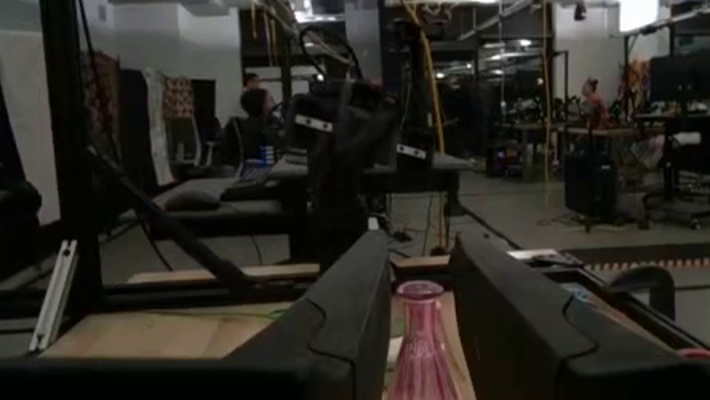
Q: Ignoring left-right and up-down, how far ahead of the fingers along the approach axis is the pink vase at column 418, row 352?
1) 19.2 cm
2) 29.4 cm
A: 1
Q: What's the image-vertical offset of the pink vase at column 418, row 352 from the gripper's line in the wrist camera?
1) up by 19.0 cm
2) down by 19.0 cm
A: 2
